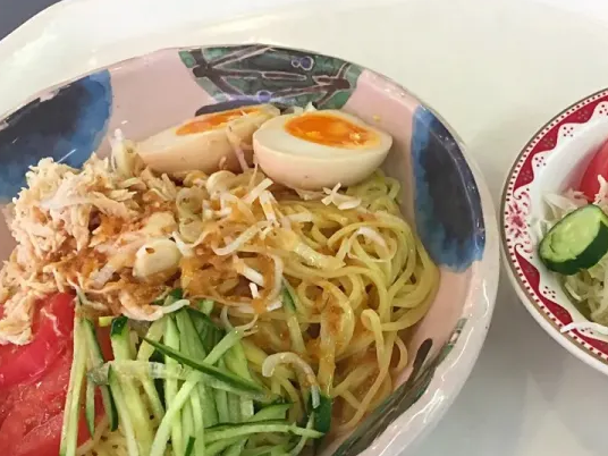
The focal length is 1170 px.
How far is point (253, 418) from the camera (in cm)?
33.8
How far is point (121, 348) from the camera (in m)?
0.341
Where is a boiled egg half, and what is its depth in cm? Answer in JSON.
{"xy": [205, 141], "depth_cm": 38.2}
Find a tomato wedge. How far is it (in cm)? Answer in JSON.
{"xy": [17, 423], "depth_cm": 34.0}
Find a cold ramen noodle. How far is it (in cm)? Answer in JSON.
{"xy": [190, 317], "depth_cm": 34.5}
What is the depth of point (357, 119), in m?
0.388
